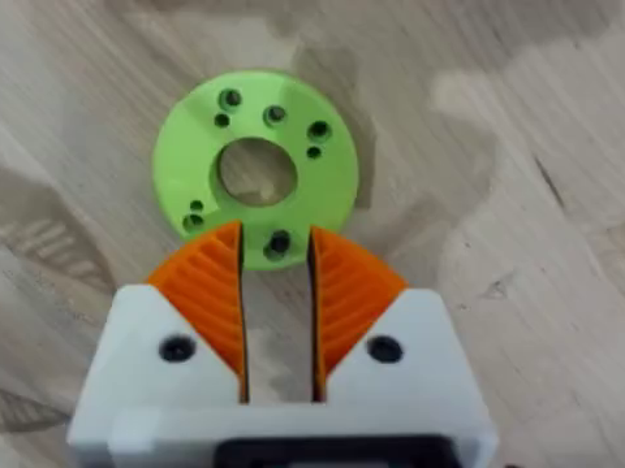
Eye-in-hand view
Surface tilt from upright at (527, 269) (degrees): 90
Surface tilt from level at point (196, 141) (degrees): 3
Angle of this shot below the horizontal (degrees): 66
